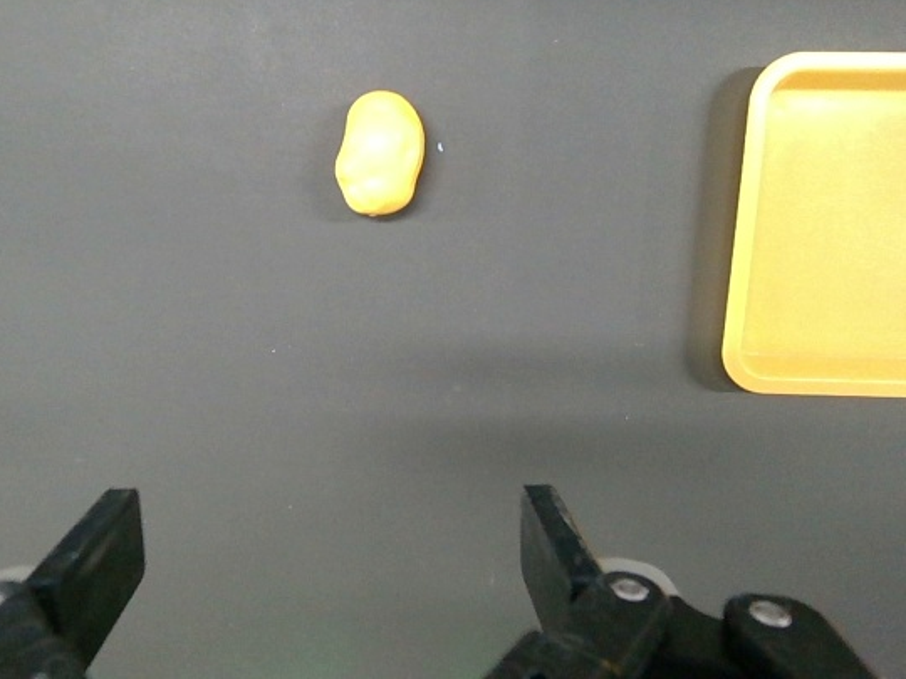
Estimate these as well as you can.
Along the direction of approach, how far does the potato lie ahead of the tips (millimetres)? 330 mm
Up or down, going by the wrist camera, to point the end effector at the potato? Up
